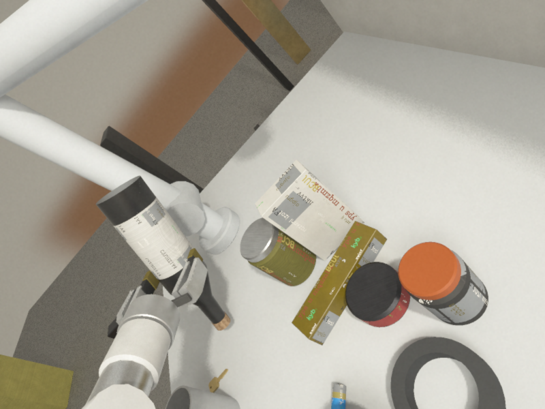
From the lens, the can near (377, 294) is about 18.2 in away.
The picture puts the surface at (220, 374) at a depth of 25.0 in.
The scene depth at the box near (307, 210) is 21.0 in.
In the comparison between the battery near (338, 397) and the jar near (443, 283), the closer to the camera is the jar.
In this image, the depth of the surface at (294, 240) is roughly 22.9 in.
